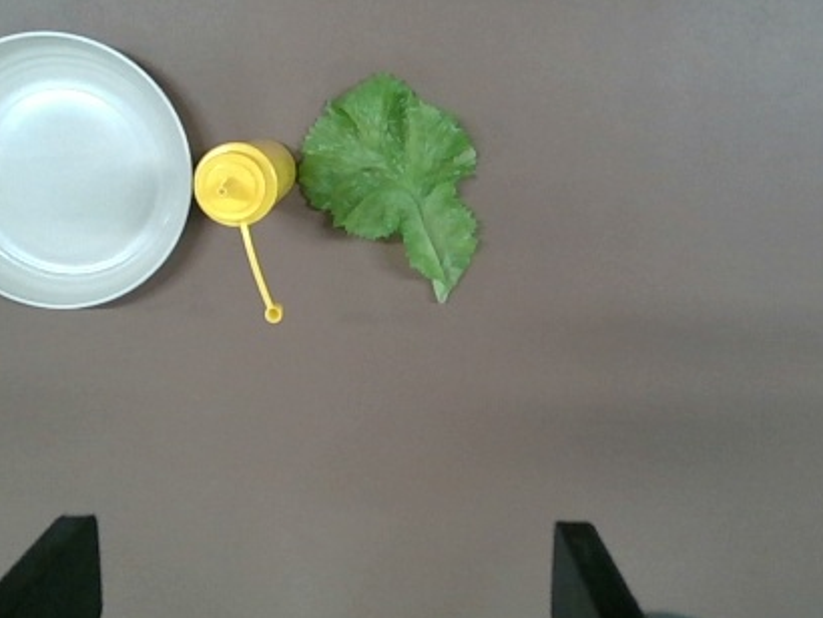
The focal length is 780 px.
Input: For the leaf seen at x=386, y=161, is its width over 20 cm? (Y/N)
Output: N
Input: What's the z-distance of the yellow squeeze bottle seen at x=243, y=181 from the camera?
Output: Depth: 43.0 cm.
